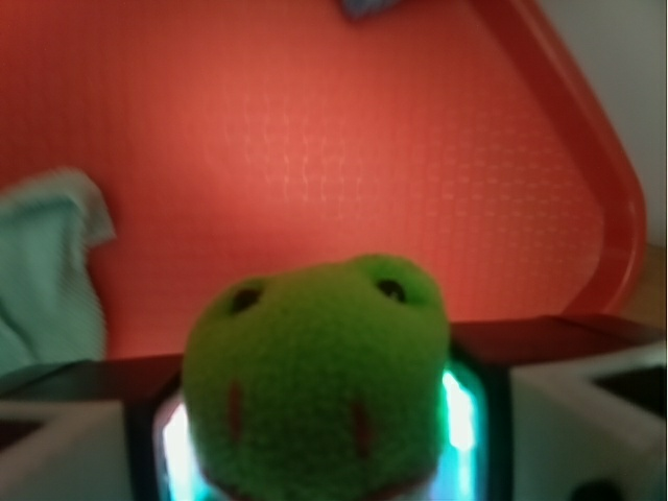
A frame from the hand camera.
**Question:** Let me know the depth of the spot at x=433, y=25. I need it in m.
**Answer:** The distance between the lens and the spot at x=433, y=25 is 0.150 m.

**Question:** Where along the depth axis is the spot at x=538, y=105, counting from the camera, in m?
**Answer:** Seen from the camera, the spot at x=538, y=105 lies at a depth of 0.166 m.

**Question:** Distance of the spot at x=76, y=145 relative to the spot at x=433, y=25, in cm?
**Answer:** Straight-line distance, the spot at x=433, y=25 to the spot at x=76, y=145: 16.4 cm.

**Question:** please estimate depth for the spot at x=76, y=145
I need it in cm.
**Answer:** From the viewpoint of this photo, the spot at x=76, y=145 is 13.5 cm away.

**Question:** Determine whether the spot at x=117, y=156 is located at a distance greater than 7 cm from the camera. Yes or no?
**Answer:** yes

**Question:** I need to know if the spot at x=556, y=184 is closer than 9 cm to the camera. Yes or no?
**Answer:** no

